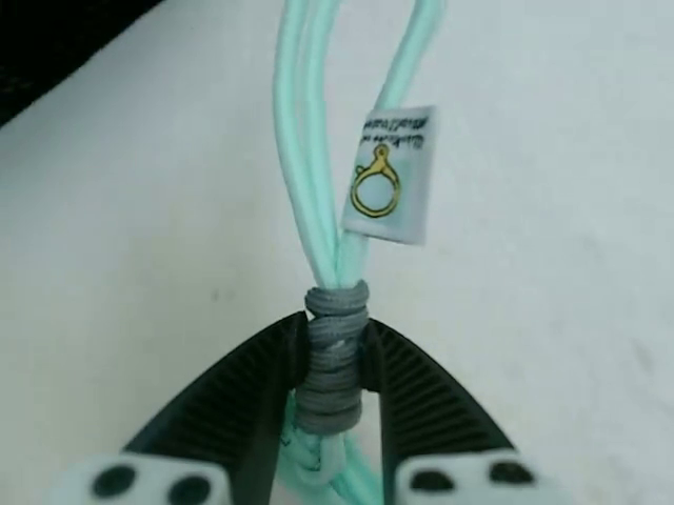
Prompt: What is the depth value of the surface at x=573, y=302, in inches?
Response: 8.5 inches

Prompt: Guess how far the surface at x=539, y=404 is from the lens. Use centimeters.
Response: 21.8 centimeters

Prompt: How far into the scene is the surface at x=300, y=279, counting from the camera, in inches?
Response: 9.9 inches

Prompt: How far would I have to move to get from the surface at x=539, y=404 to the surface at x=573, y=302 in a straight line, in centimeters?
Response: 4.9 centimeters

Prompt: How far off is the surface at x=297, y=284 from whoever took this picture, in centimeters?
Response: 25.1 centimeters

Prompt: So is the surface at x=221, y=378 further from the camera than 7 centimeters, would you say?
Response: Yep

